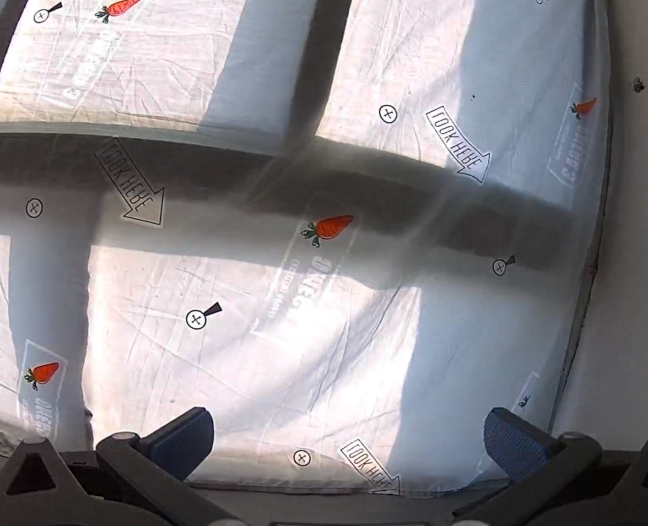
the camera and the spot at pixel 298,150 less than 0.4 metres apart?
no
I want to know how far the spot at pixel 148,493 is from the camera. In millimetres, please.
I'd estimate 66 millimetres.
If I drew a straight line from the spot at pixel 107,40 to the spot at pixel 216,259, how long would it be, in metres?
Approximately 0.389 metres.
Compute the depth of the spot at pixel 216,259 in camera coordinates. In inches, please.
I'd say 21.4 inches.
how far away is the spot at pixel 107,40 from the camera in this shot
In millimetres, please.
It's about 495 millimetres away.
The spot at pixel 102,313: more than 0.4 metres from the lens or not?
yes
